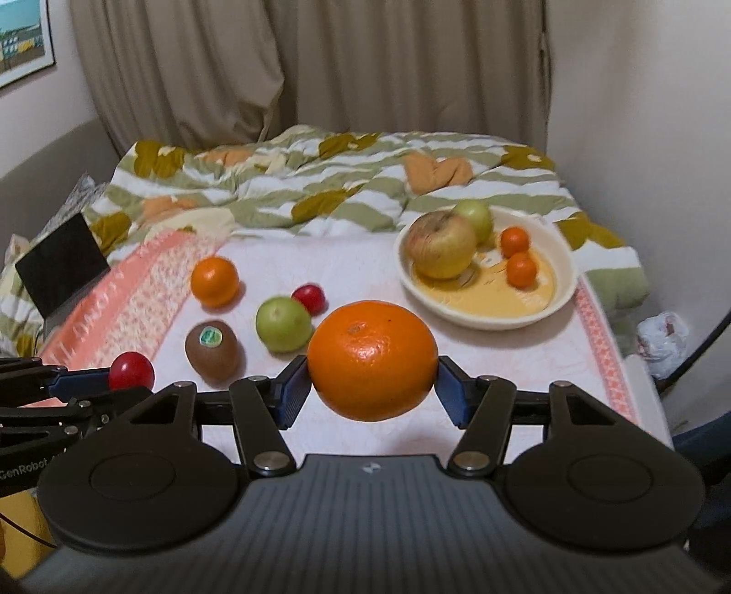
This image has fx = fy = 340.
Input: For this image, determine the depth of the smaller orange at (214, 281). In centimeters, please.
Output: Approx. 34.6 cm
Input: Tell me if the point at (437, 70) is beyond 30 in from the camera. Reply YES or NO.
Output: YES
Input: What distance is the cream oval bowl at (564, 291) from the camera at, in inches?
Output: Approx. 12.0 in
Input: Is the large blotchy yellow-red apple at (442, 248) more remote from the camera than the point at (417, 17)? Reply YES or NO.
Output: NO
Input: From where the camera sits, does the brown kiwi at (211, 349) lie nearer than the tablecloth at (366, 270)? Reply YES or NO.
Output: YES
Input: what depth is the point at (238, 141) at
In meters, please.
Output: Approx. 1.371 m
